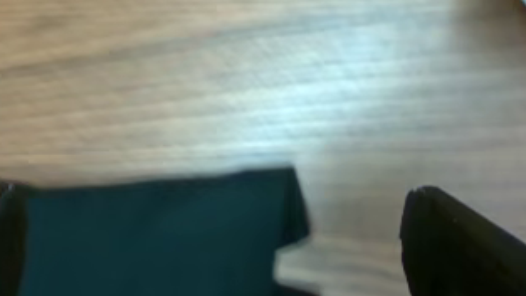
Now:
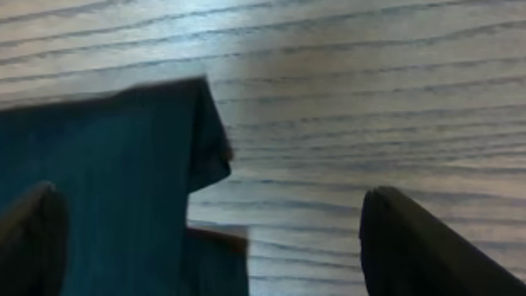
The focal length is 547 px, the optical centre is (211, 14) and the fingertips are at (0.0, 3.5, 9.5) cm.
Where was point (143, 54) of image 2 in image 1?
[252, 147]
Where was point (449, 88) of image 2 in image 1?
[476, 185]
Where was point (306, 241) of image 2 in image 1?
out of view
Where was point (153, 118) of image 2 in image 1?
[256, 194]
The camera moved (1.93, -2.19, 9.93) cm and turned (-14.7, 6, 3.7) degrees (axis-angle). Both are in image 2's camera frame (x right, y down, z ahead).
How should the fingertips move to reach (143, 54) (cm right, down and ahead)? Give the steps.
Same point in image 1: (252, 147)
Lens distortion: small
Without the rotation = (252, 147) rotated by (14.7, -6, -3.7) degrees = (198, 3)
Disparity in x = 198 − 143 = 55 px
Pixels from centre = 198 − 211 = -13 px
Depth = (focal length × move right − pixels from centre × move ahead) ÷ disparity = (547 × 1.93 − (-13) × 9.93) ÷ 55 = (1055.71 − (-129.09)) ÷ 55 = 1184.8 ÷ 55 = 21.5 cm
Right of the camera = (x − centre x) × depth ÷ focal length = (143 − 211) × 21.5 ÷ 547 = -2.7 cm
Down from the camera = (y − centre y) × depth ÷ focal length = (54 − 14) × 21.5 ÷ 547 = 1.6 cm
From the fingertips = (right, down, depth) − fingertips = (-2.7, 1.6, 21.5) − (0.0, 3.5, 9.5) = (-2.7, -1.9, 12.0) cm
Would the fingertips close on that exact spot? no
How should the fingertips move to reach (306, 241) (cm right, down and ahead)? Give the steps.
Same point in image 1: out of view, so can't triangulate
Depth ≈ 21.2 cm
Right of the camera = (x − centre x) × depth ÷ focal length = (306 − 211) × 21.2 ÷ 547 = 3.7 cm
Down from the camera = (y − centre y) × depth ÷ focal length = (241 − 14) × 21.2 ÷ 547 = 8.8 cm
From the fingertips = (right, down, depth) − fingertips = (3.7, 8.8, 21.2) − (0.0, 3.5, 9.5) = (3.7, 5.3, 11.7) cm
Would the fingertips close on that exact spot? no
